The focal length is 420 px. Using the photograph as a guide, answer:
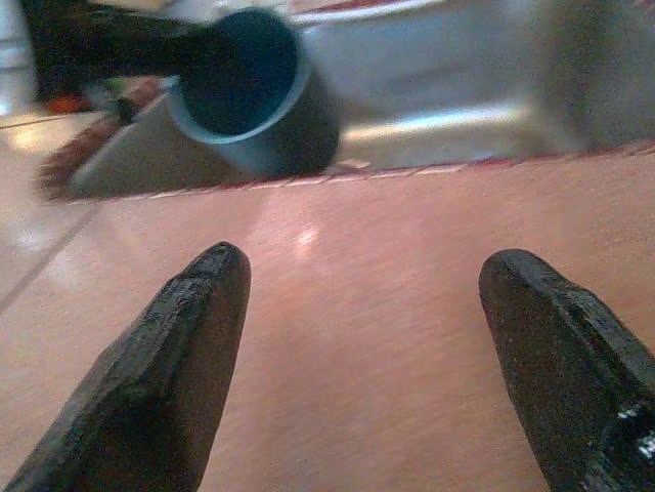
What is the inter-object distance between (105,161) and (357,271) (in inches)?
10.45

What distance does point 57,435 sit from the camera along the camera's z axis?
0.05m

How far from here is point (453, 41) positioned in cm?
42.2

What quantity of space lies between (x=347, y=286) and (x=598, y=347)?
78 millimetres

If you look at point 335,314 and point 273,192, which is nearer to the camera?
point 335,314

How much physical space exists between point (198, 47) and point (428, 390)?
0.712ft

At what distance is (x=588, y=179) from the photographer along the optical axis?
0.452ft

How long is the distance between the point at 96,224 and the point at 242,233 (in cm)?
9.1

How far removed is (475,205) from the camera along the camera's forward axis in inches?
5.63

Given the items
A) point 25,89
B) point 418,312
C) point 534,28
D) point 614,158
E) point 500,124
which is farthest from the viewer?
point 500,124

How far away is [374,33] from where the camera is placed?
430mm

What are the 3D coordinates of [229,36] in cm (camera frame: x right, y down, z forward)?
(-5.7, -11.8, 23.8)

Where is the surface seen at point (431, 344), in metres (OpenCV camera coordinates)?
(0.028, 0.028, 0.110)

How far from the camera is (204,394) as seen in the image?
0.231 ft

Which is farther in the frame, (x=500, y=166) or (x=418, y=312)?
(x=500, y=166)

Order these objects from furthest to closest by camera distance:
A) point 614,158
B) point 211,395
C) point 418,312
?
point 614,158 → point 418,312 → point 211,395

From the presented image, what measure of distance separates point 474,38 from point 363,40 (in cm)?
11.2

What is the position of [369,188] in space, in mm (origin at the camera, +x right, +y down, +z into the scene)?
(17, -21, 166)

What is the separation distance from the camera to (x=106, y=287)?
16.6 centimetres

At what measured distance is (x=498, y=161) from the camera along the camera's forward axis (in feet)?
0.52

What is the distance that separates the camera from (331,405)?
0.345 ft

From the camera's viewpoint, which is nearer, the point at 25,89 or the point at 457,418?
the point at 457,418

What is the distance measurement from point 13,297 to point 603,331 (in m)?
0.21
